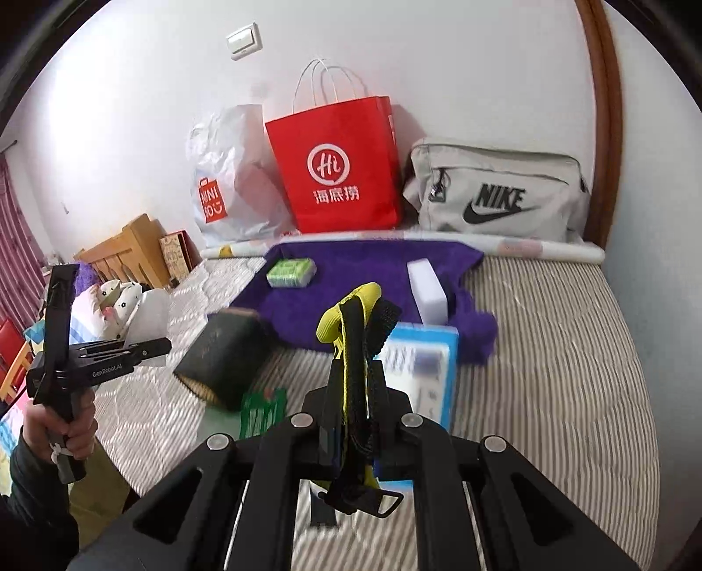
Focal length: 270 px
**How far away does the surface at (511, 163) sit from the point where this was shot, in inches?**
15 inches

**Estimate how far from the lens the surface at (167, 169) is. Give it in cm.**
68 centimetres

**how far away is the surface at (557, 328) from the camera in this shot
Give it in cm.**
29 centimetres

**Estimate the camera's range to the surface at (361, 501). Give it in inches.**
3 inches

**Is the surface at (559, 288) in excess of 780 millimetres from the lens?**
nope

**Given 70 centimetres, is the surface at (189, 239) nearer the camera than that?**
nope

